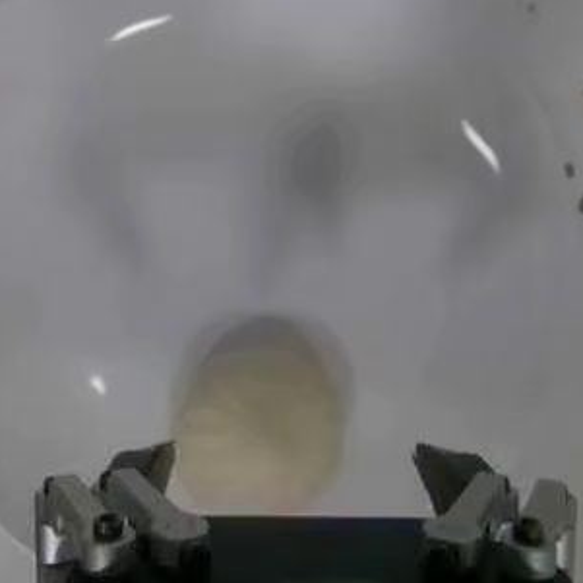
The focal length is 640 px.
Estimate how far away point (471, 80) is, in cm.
30.4
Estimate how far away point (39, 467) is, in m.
0.302
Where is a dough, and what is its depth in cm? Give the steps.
Position in the image: (262, 417)
Edge pixels: (177, 416), (343, 416)
Span in pixels = 343 - 177 = 166 px
Real span ≈ 8.3 cm
Distance from the camera = focal length * real span / span in pixels = 640 * 8.3 / 166 = 32.0 cm
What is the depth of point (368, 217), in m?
0.311
